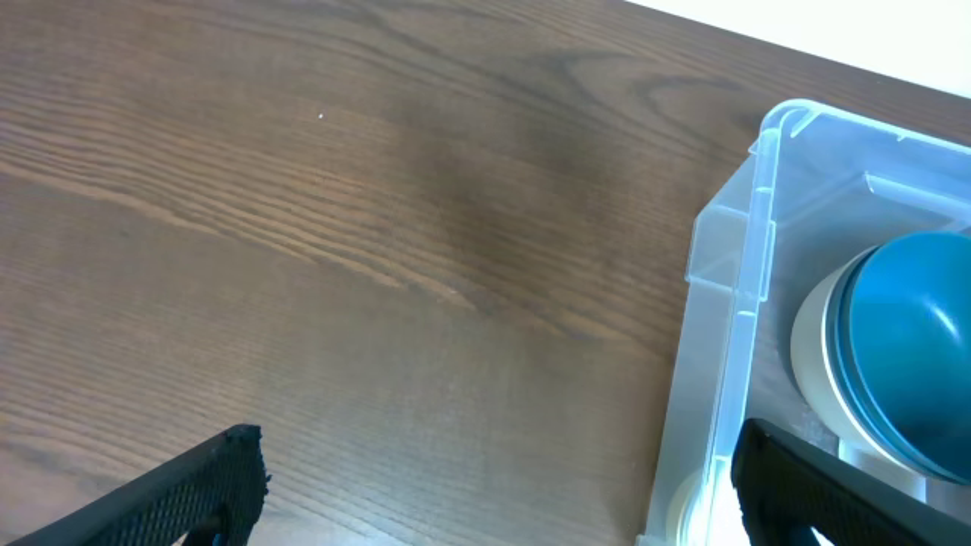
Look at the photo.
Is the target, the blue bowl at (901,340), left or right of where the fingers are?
Right.
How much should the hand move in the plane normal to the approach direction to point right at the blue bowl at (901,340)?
Right: 32.2cm / down: 14.1cm.
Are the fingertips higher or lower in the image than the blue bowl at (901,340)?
Lower.
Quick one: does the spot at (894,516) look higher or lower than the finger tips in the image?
Lower.
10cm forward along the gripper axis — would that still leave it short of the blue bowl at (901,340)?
Yes.
